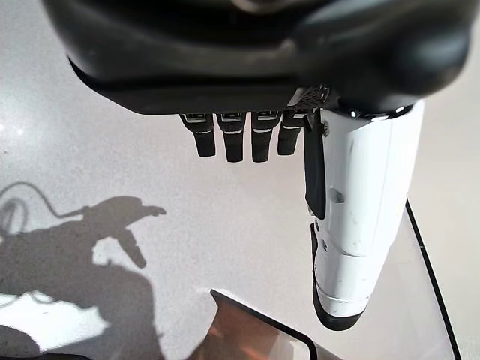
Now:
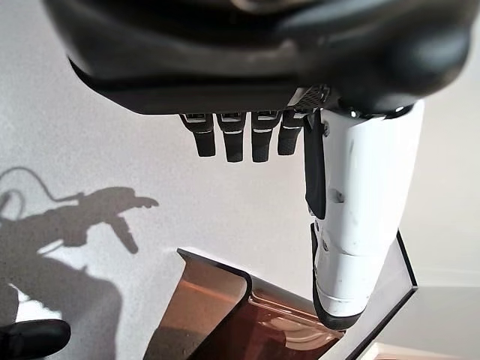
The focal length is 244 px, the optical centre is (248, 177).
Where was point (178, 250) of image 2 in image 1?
[211, 290]
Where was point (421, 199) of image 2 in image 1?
[464, 261]
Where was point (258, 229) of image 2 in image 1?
[293, 277]
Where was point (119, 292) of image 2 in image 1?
[149, 334]
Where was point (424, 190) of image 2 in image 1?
[468, 250]
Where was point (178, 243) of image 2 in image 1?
[213, 283]
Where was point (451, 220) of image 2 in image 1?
out of view
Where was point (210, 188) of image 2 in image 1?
[248, 227]
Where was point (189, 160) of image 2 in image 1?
[231, 196]
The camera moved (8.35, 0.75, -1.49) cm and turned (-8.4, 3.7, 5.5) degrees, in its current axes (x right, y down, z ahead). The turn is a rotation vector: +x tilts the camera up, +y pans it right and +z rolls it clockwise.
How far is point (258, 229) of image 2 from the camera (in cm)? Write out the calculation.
Same point in image 1: (293, 277)
Lens distortion: small
Without the rotation = (293, 277) rotated by (8.4, -3.7, -5.5) degrees = (282, 233)
Disparity in x = 282 - 258 = 24 px
Pixels from centre = 282 - 248 = 34 px
Depth = (focal length * move right - pixels from centre * move ahead) / disparity = (244 * 8.35 - 34 * (-1.49)) / 24 = (2037.4 - (-50.66)) / 24 = 2088.06 / 24 = 87.0 cm
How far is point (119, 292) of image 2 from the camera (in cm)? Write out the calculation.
Same point in image 1: (149, 334)
Lens distortion: small
Without the rotation = (149, 334) rotated by (8.4, -3.7, -5.5) degrees = (152, 299)
Disparity in x = 152 - 119 = 33 px
Pixels from centre = 152 - 248 = -96 px
Depth = (focal length * move right - pixels from centre * move ahead) / disparity = (244 * 8.35 - (-96) * (-1.49)) / 33 = (2037.4 - 143.04) / 33 = 1894.36 / 33 = 57.4 cm
